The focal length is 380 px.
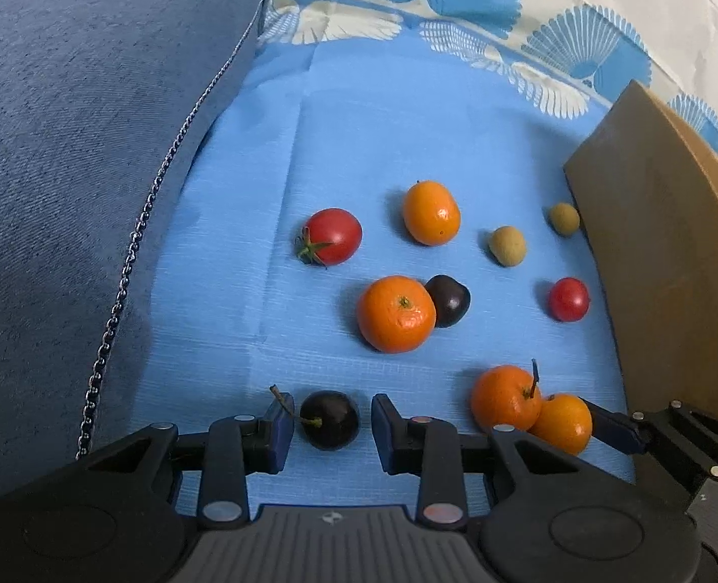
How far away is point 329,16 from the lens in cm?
38.9

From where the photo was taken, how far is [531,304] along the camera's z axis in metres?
0.245

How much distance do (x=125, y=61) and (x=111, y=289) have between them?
3.85 inches

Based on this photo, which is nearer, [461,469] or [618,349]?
[461,469]

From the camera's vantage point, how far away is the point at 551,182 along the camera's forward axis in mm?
325

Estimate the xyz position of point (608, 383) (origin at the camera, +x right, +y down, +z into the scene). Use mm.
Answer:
(188, 66, 231)

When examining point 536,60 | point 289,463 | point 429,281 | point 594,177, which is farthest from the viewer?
point 536,60

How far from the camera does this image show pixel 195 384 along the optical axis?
0.549 feet

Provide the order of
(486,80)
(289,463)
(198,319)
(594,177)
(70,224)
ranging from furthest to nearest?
(486,80) > (594,177) > (198,319) > (289,463) > (70,224)

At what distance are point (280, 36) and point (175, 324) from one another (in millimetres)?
356

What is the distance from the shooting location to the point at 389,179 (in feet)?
0.866

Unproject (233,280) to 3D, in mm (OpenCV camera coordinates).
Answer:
(-69, -7, 198)

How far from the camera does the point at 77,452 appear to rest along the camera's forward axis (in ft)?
0.330

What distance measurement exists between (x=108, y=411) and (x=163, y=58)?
6.64 inches

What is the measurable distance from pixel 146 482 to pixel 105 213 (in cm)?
11.0

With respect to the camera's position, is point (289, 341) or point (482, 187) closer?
point (289, 341)

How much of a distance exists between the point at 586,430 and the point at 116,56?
0.930 ft

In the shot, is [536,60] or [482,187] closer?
[482,187]

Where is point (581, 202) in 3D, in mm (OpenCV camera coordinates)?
(216, -88, 313)

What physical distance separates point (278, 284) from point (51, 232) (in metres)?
0.128

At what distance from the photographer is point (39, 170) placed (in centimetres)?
7.8

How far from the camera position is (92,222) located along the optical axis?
0.371ft

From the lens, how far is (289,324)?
194 mm
